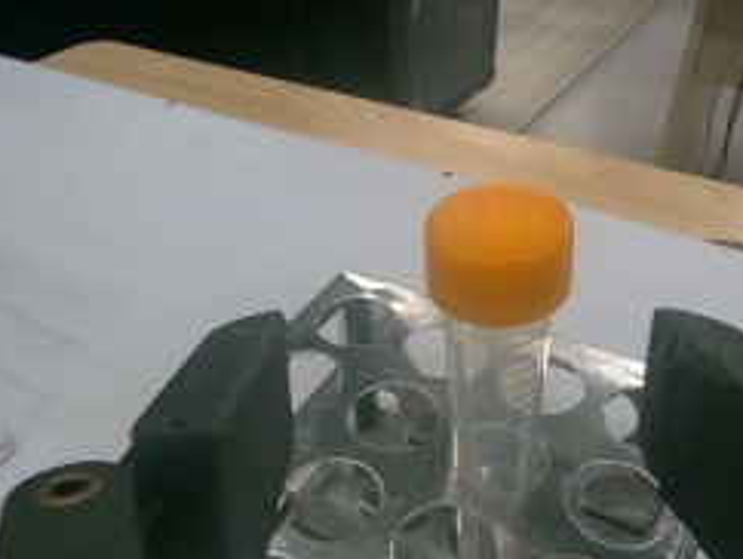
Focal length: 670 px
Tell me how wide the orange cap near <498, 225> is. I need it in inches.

Close to 0.8 inches.

